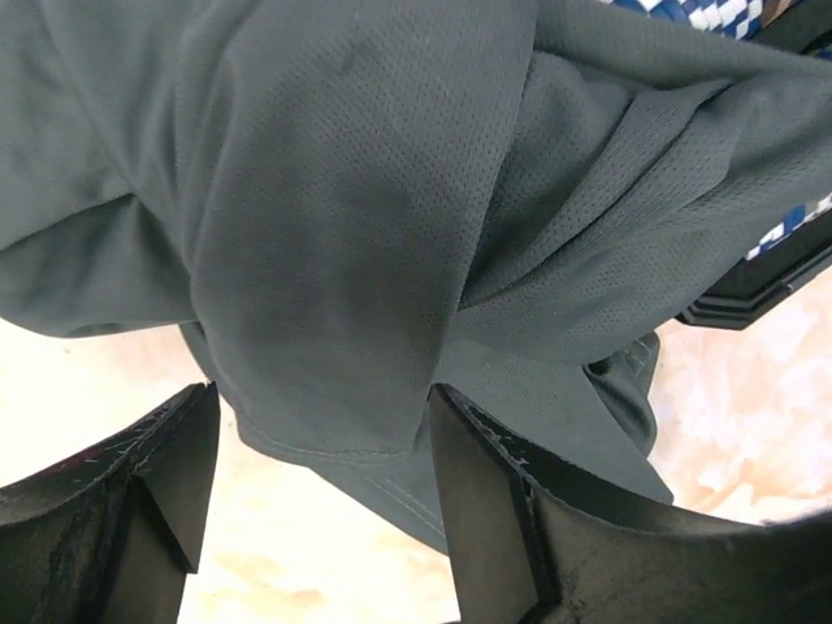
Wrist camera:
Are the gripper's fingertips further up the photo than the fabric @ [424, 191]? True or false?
False
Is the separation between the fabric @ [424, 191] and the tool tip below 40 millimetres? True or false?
False
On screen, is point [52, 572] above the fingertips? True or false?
False
